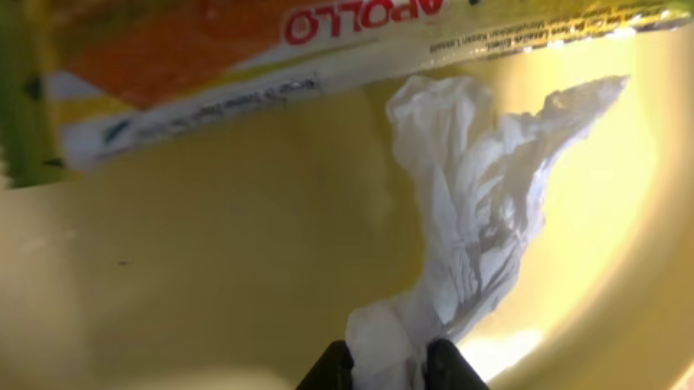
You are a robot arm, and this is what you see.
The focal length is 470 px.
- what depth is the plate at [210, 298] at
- The distance from the camera to the plate at [210, 298] is 10.4 cm.
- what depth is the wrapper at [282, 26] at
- The distance from the camera to the wrapper at [282, 26] is 9.0 cm.
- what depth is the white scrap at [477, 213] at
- The distance from the camera to the white scrap at [477, 213] is 8.8 cm.
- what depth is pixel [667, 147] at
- The distance from the camera to pixel [667, 147] is 9.7 cm.
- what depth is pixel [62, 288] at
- The distance from the camera to pixel [62, 288] is 10.1 cm.
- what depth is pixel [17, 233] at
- The distance from the camera to pixel [17, 233] is 9.8 cm.
